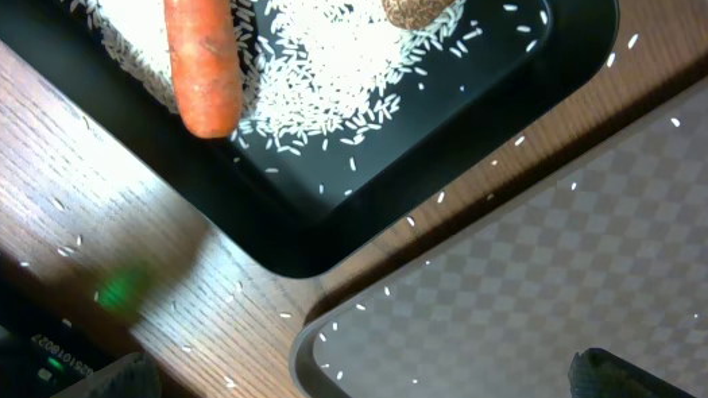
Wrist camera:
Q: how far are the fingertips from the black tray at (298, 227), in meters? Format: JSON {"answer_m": 0.154}
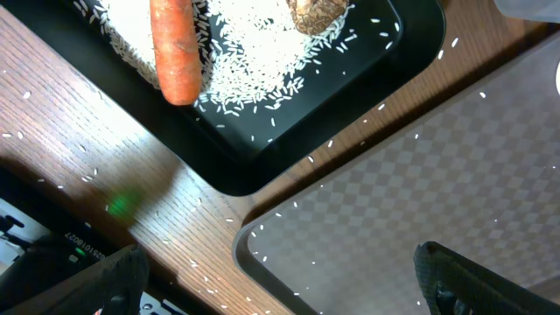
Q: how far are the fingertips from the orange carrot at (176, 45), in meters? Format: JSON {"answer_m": 0.146}
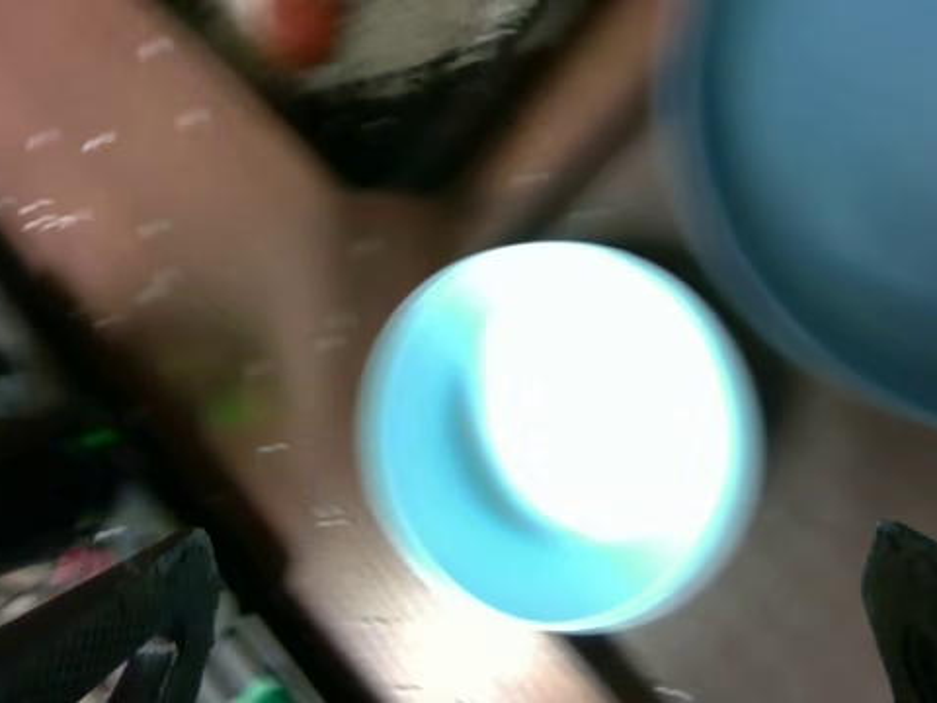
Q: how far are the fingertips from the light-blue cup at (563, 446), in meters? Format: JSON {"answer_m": 0.148}
